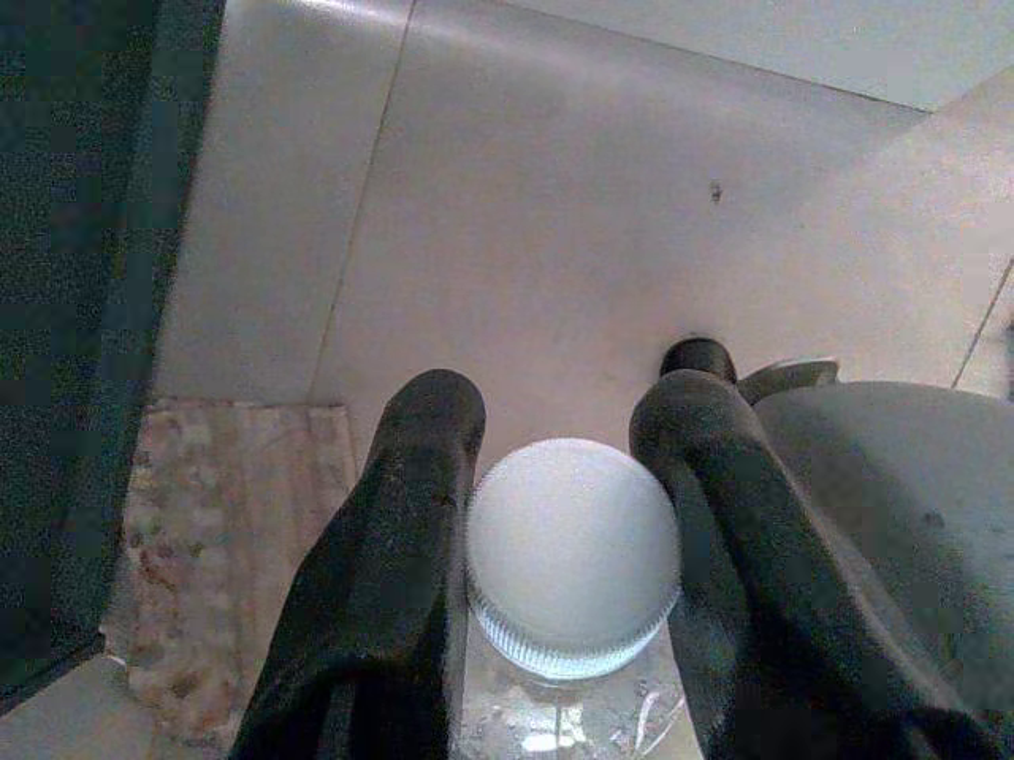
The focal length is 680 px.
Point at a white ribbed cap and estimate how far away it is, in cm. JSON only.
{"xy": [574, 554], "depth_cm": 7.7}
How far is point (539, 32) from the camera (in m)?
0.60
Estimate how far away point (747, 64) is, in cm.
57.3
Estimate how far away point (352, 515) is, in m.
0.07
